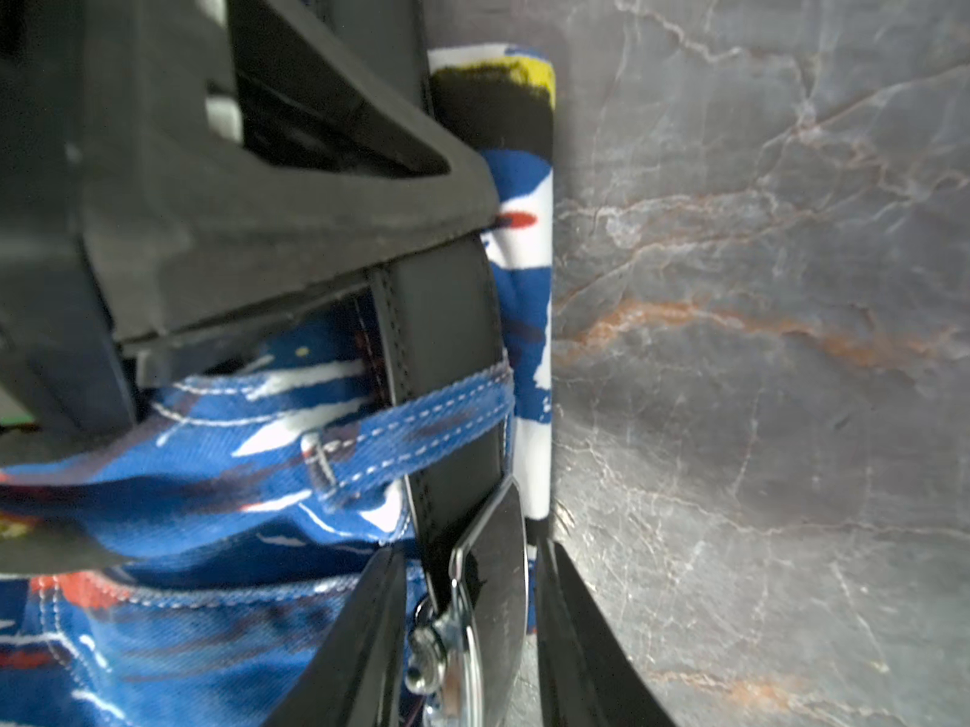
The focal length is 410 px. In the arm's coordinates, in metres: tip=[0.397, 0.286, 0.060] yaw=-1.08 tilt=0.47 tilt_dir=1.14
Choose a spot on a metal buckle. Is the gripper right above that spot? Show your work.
Metal buckle: at (495, 605)
Spot straight below the gripper: (466, 590)
Offset right in the picture ≈ 0.005 m
Offset up in the picture ≈ -0.007 m
Picture right, in the arm's axes = (cos(yaw), sin(yaw)) = (cos(-1.08), sin(-1.08)) = (0.471, -0.882)
Picture up, in the arm's axes = (-sin(yaw), cos(yaw)) = (0.882, 0.471)
Move = offset right · picture right + offset up · picture up = 0.005 · (0.471, -0.882) + (-0.007) · (0.882, 0.471) = (-0.004, -0.008) m
Target = tip + move = (0.397, 0.286) + (-0.004, -0.008) = (0.393, 0.278) m
Distance to move = √((-0.004)² + (-0.008)²) = 0.009 m
Lined up (within 0.02 m)? 0.009 < 0.02, so yes
